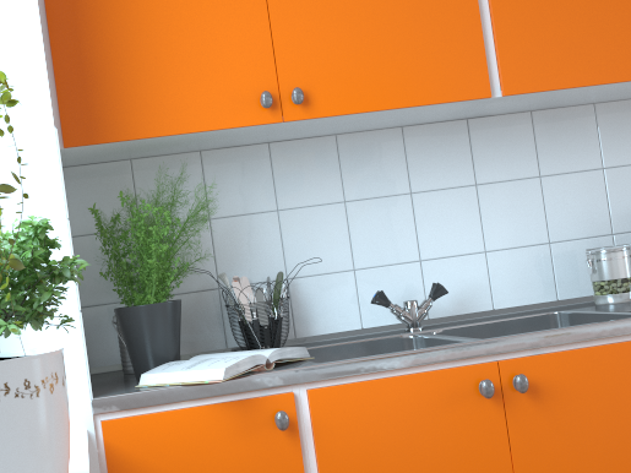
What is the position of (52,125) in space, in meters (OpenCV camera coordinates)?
(-0.53, -0.22, 2.15)

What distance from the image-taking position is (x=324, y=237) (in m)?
2.95

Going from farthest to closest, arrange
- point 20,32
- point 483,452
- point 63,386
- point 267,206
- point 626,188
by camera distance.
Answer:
point 626,188 > point 267,206 > point 483,452 > point 20,32 > point 63,386

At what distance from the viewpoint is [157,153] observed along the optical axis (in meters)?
2.82

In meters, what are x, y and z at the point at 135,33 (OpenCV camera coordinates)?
(-0.42, -0.47, 2.51)

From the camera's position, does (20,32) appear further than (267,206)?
No

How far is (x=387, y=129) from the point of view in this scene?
3000mm

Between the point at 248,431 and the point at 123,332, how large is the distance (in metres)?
0.39

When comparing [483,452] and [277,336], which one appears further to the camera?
[277,336]

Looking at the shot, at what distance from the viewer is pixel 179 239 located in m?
2.66

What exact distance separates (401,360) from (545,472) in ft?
1.28

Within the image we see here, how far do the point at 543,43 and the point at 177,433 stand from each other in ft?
4.34

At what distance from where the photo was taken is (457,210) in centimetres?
303

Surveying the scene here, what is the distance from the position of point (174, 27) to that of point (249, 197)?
1.84 feet

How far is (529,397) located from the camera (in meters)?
2.33

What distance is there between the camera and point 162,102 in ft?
8.24

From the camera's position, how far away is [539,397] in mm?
2337

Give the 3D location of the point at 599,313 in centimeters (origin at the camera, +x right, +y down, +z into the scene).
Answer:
(68, 18, 268)

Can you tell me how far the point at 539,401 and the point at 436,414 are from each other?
8.9 inches

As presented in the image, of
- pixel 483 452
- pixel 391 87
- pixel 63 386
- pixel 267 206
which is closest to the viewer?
pixel 63 386

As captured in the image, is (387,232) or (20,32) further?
(387,232)

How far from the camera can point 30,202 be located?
7.00 feet

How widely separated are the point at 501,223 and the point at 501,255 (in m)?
0.09
